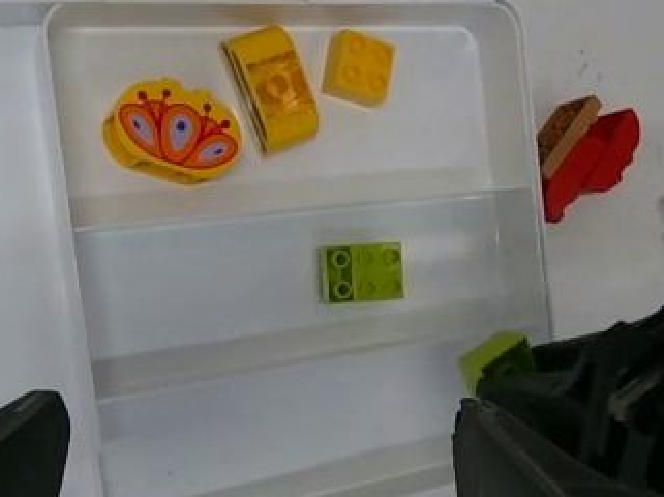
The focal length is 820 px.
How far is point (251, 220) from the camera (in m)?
0.433
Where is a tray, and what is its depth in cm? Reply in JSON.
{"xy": [1, 264], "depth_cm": 38.5}
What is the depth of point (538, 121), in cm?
51.1
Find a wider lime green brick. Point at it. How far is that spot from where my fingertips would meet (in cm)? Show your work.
Where the fingertips would meet: pixel (250, 413), depth ≈ 14.9 cm
Wider lime green brick: pixel (363, 272), depth ≈ 44.2 cm
Forward = object depth - fingertip depth = 44.2 - 14.9 = 29.3 cm
Right of the fingertips ≈ 4.9 cm
Down from the fingertips ≈ -4.4 cm
Total distance = sqrt(forward^2 + right^2 + down^2) = sqrt(29.3^2 + 4.9^2 + (-4.4)^2) = 30.0 cm
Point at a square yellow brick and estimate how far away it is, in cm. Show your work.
Location: (358, 67)
Opposite edges: (328, 60), (392, 76)
Size in the image = sqrt((392 - 328)^2 + (76 - 60)^2) = 66 px
Real size ≈ 3.7 cm
Distance = focal length * real size / size in the image = 820 * 3.7 / 66 = 46.0 cm
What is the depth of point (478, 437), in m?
0.129
